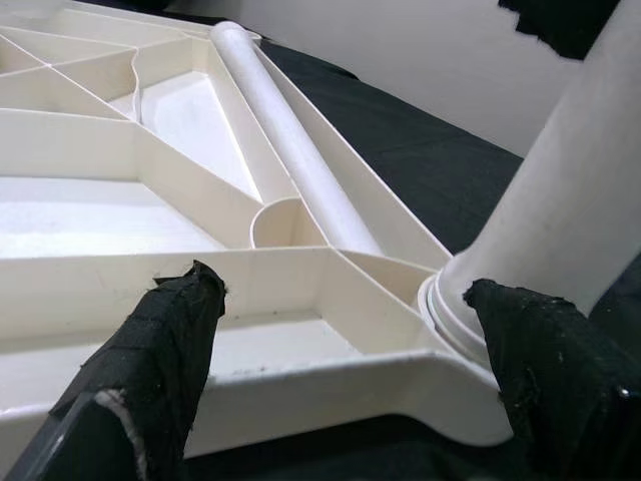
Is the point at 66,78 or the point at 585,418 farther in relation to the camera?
the point at 66,78

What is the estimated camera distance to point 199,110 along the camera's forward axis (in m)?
0.344

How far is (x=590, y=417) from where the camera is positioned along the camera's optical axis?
62mm

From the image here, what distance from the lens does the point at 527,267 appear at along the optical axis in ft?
0.434

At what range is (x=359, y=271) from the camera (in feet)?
0.567

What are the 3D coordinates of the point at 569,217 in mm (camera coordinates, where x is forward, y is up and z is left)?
(124, 7, -74)

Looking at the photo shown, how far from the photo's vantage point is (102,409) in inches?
2.19

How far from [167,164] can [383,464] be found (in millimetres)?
179

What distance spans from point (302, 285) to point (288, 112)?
161 millimetres

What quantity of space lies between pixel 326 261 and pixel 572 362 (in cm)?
11.9

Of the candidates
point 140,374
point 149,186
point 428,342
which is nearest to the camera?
point 140,374

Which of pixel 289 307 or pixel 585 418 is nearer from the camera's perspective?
pixel 585 418

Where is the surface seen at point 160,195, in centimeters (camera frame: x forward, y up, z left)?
(23.6, 2.6, 9.4)

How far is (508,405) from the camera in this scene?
8.5 centimetres

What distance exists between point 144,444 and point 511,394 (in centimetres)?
6.9

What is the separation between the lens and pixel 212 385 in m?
0.098

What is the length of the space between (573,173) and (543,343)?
69 millimetres

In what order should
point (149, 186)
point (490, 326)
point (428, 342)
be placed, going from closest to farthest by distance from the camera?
point (490, 326) < point (428, 342) < point (149, 186)

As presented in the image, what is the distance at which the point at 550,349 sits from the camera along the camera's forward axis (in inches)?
2.85

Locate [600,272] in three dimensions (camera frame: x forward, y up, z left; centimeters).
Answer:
(13.0, -1.0, -8.7)

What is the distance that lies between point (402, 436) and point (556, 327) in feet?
0.307

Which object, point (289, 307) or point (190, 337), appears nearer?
point (190, 337)

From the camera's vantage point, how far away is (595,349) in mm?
67
